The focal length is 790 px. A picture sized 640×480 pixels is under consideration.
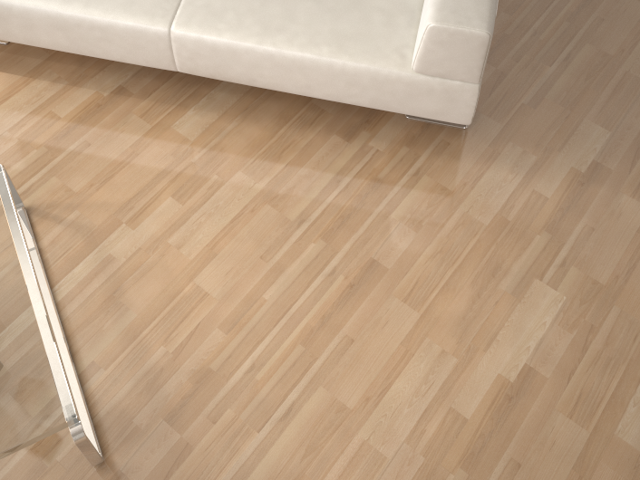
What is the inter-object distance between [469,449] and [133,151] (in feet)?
4.16

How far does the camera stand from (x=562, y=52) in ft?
8.68

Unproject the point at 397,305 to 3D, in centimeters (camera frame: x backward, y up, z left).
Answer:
(-219, -17, -21)

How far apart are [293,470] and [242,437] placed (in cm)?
14

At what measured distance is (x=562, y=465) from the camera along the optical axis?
6.57 ft

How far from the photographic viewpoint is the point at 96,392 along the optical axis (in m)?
2.08

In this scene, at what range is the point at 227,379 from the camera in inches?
82.6

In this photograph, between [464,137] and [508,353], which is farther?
[464,137]

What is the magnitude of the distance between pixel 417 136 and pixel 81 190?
1030 mm

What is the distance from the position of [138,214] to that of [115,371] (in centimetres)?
46

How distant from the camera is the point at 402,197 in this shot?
236 cm

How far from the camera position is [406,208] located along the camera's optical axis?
234 cm

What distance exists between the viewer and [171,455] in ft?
6.60

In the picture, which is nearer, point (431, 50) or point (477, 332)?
point (431, 50)

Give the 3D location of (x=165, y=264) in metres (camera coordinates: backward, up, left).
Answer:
(-2.25, -0.06, 0.43)

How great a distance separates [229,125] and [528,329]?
107cm

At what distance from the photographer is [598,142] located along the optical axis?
246cm

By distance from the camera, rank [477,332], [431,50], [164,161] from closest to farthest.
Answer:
[431,50] < [477,332] < [164,161]

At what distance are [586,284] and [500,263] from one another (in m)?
0.24

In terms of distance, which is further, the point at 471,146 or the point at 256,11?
the point at 471,146

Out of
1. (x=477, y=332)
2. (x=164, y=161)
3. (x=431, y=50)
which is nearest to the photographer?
(x=431, y=50)

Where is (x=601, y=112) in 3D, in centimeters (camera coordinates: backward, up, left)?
(-252, 40, -91)

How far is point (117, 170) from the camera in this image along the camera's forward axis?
2399 mm
